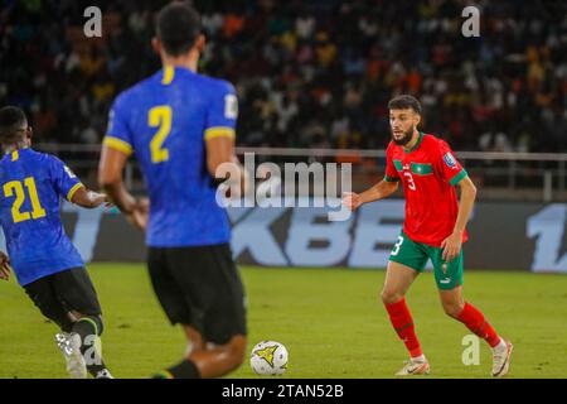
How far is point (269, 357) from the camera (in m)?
18.328
